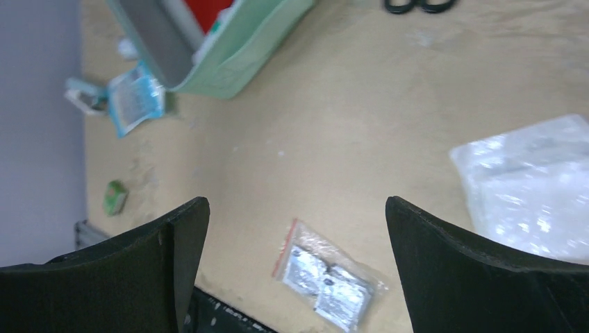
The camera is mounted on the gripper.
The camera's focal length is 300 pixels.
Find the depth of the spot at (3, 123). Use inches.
20.3 inches or so.
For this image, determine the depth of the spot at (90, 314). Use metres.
Close to 0.066 metres.
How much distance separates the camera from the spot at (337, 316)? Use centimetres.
Estimated at 32.6 centimetres.
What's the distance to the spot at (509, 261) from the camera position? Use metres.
0.070 metres from the camera.
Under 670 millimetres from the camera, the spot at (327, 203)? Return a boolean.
True
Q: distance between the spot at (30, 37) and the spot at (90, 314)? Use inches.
It comes to 26.5 inches.
